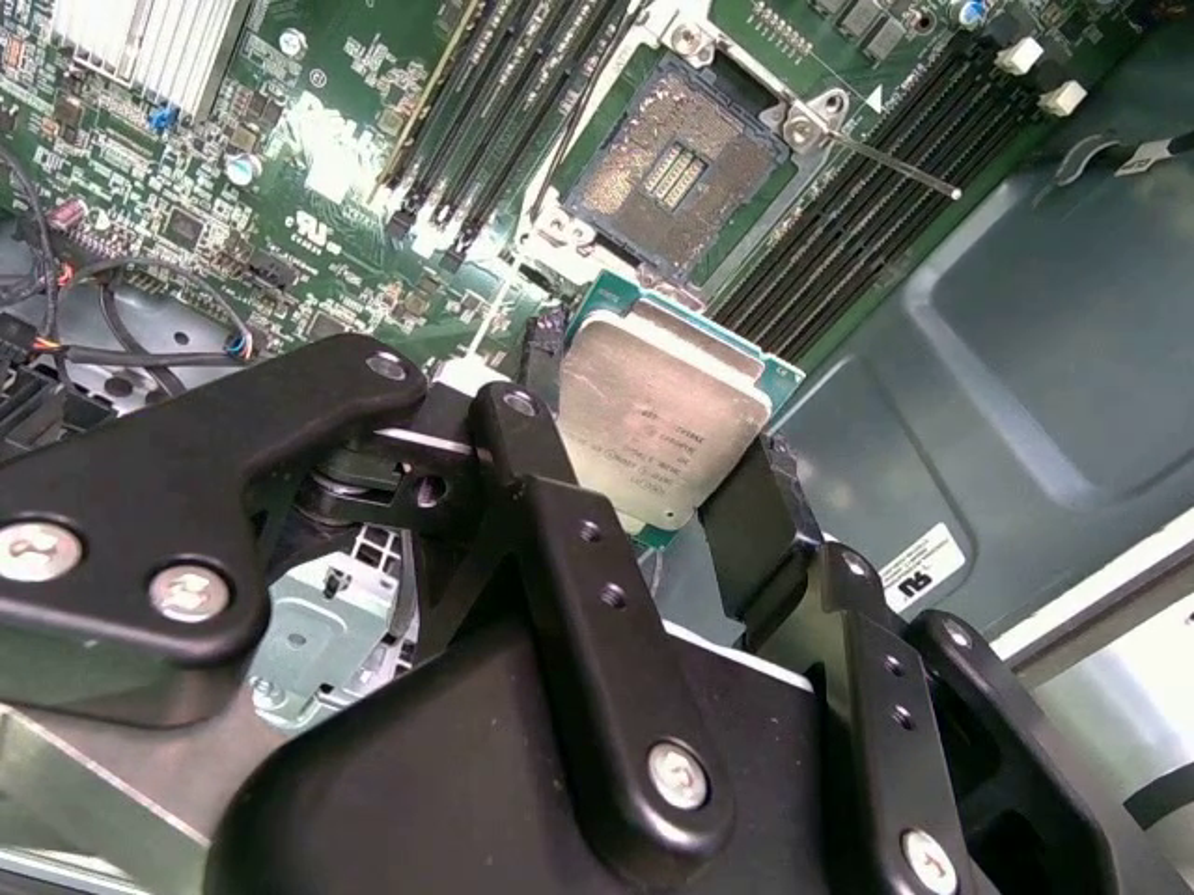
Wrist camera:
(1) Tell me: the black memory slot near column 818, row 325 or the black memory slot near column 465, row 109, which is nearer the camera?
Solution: the black memory slot near column 465, row 109
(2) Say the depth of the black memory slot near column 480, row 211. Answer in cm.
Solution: 25.3 centimetres
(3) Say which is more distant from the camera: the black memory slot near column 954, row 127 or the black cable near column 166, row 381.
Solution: the black cable
